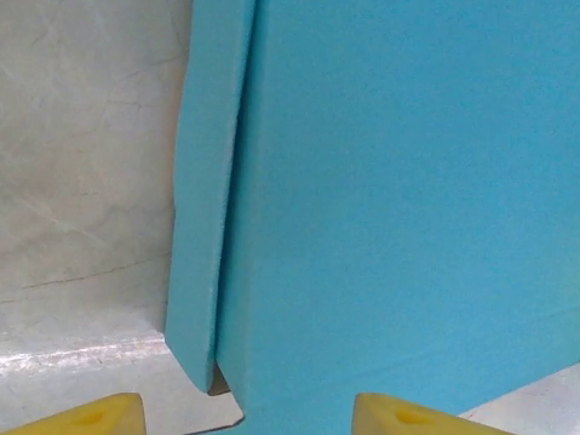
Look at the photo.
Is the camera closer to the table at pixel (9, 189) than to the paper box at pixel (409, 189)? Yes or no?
yes

